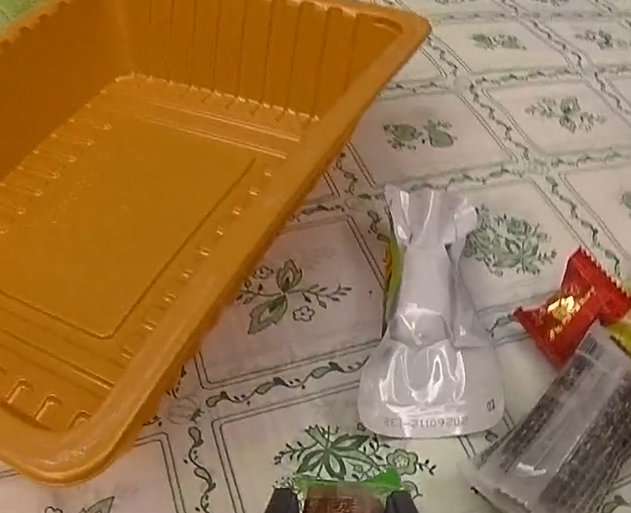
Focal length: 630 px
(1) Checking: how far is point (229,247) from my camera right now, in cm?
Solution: It's 19.1 cm away.
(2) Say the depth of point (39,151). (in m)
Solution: 0.332 m or so.
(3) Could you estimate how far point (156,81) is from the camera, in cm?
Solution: The camera is 37.5 cm from point (156,81).
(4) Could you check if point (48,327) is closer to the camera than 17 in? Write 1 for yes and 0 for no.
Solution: 1
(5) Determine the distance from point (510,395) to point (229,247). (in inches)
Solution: Estimated: 4.7 in.
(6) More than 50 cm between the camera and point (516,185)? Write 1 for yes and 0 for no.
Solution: 0
